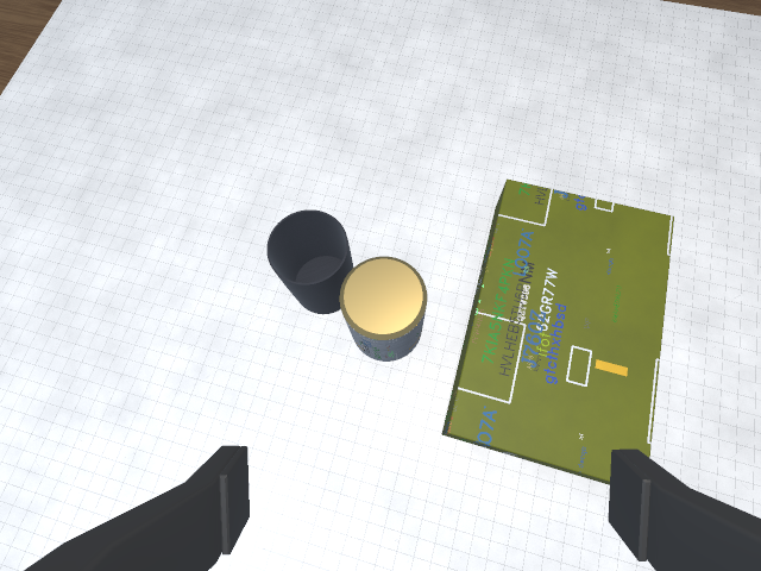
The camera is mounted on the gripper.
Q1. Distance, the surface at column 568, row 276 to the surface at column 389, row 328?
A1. Around 185 mm.

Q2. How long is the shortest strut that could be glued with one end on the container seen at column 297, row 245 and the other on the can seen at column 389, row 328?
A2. Around 10 mm.

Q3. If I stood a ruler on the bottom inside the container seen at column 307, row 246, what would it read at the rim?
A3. Around 99 mm.

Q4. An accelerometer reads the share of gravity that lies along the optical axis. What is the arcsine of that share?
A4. Around 71 deg.

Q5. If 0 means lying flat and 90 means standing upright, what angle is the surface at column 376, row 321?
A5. Around 0 deg.

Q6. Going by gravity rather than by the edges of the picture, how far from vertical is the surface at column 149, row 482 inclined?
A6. Around 90 deg.

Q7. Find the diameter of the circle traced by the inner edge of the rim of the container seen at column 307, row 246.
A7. Around 69 mm.

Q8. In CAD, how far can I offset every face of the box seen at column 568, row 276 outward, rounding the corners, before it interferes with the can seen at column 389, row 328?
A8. Around 44 mm.

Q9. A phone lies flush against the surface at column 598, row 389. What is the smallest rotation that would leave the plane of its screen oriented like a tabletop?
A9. Around 0 deg.

